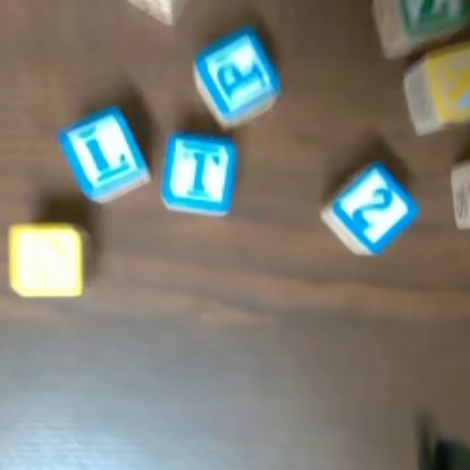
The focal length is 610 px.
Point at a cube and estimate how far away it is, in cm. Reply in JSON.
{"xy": [452, 82], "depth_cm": 27.6}
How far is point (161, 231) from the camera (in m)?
0.307
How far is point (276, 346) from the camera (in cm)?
31.1
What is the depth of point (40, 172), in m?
0.304
